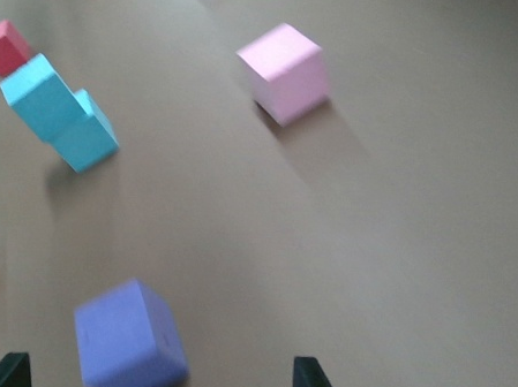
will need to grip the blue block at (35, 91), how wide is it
I'd put it at 7.9 cm.
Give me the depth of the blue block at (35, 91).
Maybe 46.2 cm.
